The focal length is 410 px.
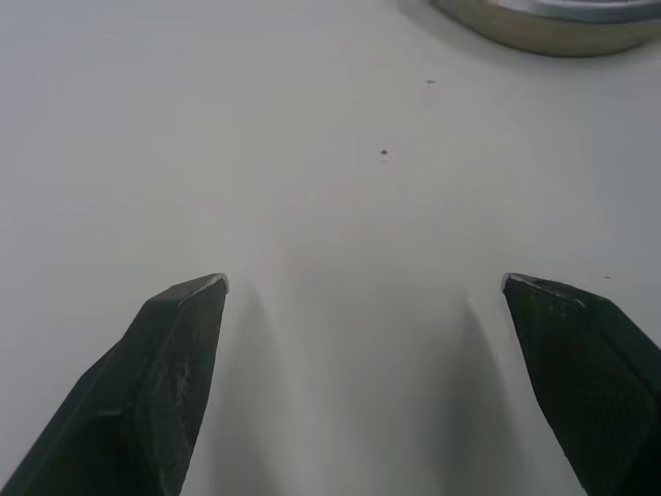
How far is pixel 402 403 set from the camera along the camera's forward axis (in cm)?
10.5

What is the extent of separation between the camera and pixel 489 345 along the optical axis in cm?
11.1

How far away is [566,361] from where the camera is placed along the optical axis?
75mm

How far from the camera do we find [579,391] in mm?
71

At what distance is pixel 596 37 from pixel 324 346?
155 mm

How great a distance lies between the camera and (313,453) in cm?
10.0

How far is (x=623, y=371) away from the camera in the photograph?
0.061 meters

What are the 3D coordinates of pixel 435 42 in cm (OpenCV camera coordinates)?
(4.3, -8.4, 16.7)

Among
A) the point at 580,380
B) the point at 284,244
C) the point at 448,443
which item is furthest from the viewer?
the point at 284,244

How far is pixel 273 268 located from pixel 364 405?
4.7 cm

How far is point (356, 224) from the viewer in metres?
0.129

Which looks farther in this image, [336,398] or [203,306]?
[336,398]

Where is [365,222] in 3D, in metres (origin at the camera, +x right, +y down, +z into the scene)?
(0.011, -0.008, 0.129)

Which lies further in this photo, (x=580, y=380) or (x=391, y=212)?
(x=391, y=212)

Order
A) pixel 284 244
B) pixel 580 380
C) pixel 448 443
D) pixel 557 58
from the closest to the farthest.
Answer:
pixel 580 380 → pixel 448 443 → pixel 284 244 → pixel 557 58

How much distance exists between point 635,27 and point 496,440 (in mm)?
156

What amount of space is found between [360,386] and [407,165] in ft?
0.244

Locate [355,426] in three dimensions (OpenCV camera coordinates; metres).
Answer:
(0.006, 0.045, 0.103)

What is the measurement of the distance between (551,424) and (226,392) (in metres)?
0.076

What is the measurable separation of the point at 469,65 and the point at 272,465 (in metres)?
0.156

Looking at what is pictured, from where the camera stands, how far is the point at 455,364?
0.357 ft

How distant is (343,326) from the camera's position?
115 millimetres

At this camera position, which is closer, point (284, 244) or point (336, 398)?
point (336, 398)
